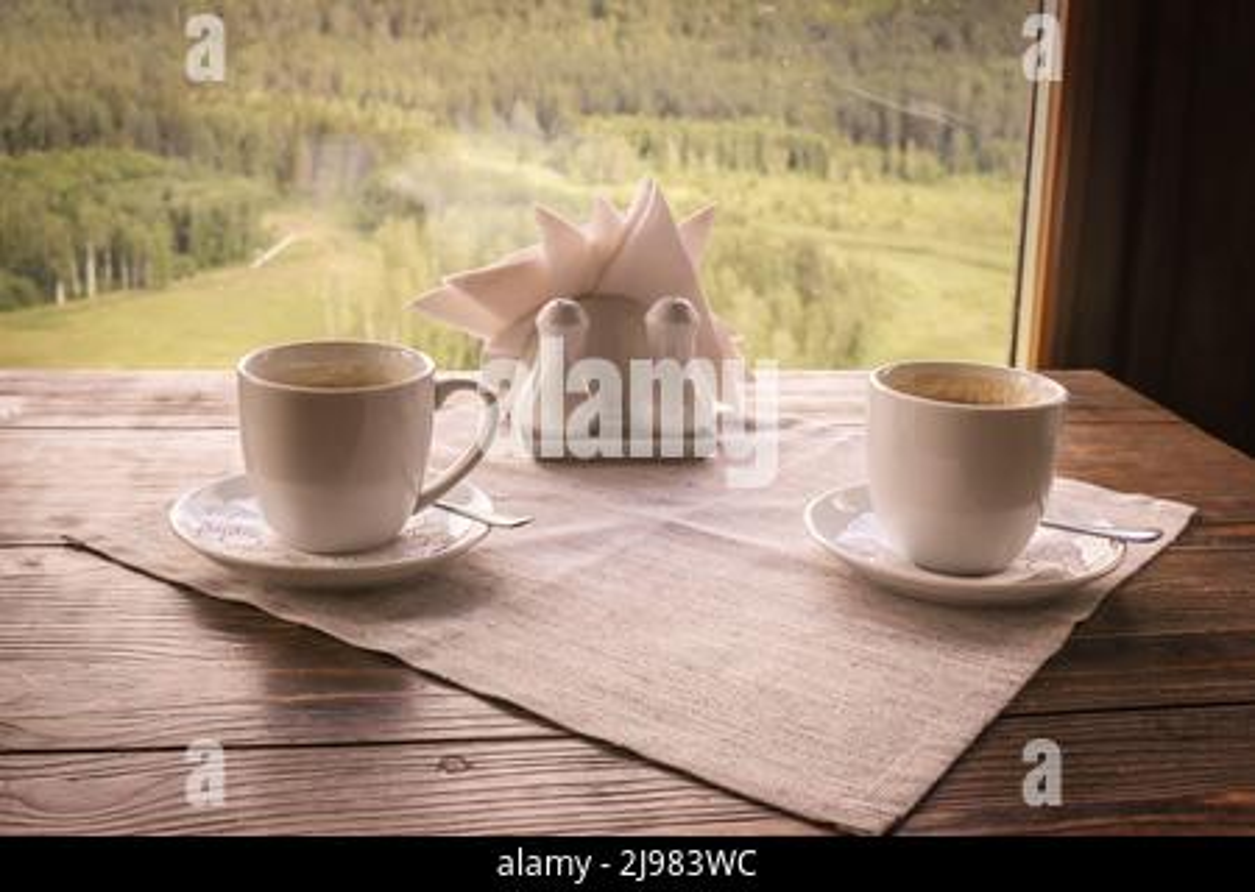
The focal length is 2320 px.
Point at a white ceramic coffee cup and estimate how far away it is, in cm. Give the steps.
Location: (347, 439)
Opposite edges: (241, 441), (495, 433)
Apparent size = √((495 − 241)² + (441 − 433)²) = 254 px
Real size ≈ 11.1 cm
Distance = focal length × real size / apparent size = 2320 × 11.1 / 254 = 101.4 cm
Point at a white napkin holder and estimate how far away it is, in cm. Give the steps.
Location: (603, 335)
Opposite edges: (455, 274), (734, 400)
Apparent size = √((734 − 455)² + (400 − 274)²) = 306 px
Real size ≈ 16.4 cm
Distance = focal length × real size / apparent size = 2320 × 16.4 / 306 = 124.3 cm
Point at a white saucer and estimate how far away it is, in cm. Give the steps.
Location: (280, 564)
Opposite edges: (174, 531), (478, 542)
Apparent size = √((478 − 174)² + (542 − 531)²) = 304 px
Real size ≈ 13.6 cm
Distance = focal length × real size / apparent size = 2320 × 13.6 / 304 = 103.8 cm
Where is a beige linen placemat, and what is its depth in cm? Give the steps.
Location: (693, 628)
Opposite edges: (82, 536), (1036, 670)
Apparent size = √((1036 − 82)² + (670 − 536)²) = 963 px
Real size ≈ 40.1 cm
Distance = focal length × real size / apparent size = 2320 × 40.1 / 963 = 96.6 cm
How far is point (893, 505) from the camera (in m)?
1.017
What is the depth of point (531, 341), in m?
1.251
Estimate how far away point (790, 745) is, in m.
0.871
